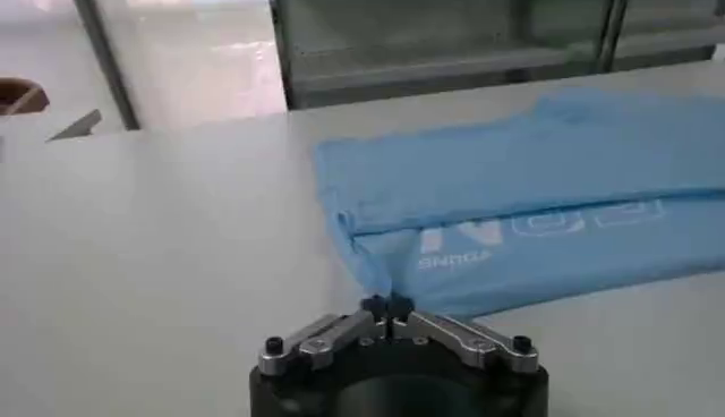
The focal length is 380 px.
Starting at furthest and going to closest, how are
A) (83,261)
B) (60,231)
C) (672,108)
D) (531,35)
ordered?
(531,35), (672,108), (60,231), (83,261)

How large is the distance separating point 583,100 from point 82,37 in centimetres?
175.3

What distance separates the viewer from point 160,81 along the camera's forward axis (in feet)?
5.055

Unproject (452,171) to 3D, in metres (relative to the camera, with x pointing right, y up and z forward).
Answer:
(0.087, 0.041, 0.366)

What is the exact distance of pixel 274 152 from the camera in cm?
43.9

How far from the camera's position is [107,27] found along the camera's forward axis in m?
1.425

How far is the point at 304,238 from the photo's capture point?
11.56 inches

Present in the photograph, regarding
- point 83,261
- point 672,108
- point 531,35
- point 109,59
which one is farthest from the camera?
point 109,59

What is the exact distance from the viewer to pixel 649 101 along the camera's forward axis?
48.6cm

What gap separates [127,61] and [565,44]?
1633 millimetres

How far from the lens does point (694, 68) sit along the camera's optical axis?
0.614m

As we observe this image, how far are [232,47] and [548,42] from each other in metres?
1.177

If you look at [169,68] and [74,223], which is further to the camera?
[169,68]

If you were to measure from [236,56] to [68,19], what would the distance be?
23.95 inches

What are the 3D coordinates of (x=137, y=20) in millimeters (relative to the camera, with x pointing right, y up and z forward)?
(-869, 739, 1425)

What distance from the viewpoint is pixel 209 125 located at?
1.773 feet

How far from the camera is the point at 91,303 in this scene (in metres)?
0.249

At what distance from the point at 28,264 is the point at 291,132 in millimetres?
301

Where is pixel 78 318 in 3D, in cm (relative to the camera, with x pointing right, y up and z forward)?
(-18.3, -6.8, 23.8)

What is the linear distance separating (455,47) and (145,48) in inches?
47.37

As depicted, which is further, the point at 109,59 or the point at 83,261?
the point at 109,59

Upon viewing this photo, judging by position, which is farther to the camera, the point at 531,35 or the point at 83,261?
the point at 531,35

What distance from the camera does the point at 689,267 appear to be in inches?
9.65
